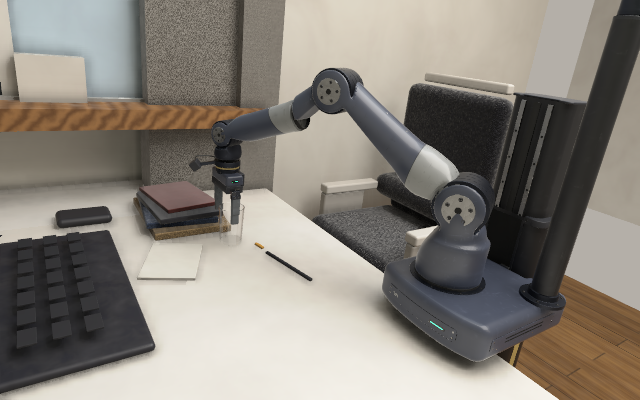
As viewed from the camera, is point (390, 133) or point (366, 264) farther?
point (366, 264)

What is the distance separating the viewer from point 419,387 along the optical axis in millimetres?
761

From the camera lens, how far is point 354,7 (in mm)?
1873

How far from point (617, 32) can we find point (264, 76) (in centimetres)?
107.5

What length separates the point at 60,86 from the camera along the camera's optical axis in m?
1.256

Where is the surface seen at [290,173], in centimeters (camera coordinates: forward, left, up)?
(198.8, 13.6, 12.2)

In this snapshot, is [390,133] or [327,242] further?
[327,242]

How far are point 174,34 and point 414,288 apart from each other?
1.068 metres

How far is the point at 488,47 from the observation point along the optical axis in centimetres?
242.0

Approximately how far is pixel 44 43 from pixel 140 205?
0.538m

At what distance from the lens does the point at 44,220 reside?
4.019ft

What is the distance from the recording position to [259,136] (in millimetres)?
1063

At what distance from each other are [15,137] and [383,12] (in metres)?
1.539

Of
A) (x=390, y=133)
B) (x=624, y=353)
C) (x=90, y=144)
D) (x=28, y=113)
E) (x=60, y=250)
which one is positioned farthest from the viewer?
(x=624, y=353)

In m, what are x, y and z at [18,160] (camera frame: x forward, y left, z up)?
(1.398, 0.980, 0.128)

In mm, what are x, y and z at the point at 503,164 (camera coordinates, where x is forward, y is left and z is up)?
(1006, -429, 83)

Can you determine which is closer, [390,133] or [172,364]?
[172,364]

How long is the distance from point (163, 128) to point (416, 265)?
2.916 feet

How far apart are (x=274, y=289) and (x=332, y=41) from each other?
4.121 feet

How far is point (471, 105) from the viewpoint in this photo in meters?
1.693

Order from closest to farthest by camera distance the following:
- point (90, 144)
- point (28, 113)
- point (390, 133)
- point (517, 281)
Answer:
point (390, 133) → point (517, 281) → point (28, 113) → point (90, 144)

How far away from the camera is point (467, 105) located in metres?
1.709

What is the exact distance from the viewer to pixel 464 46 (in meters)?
2.315
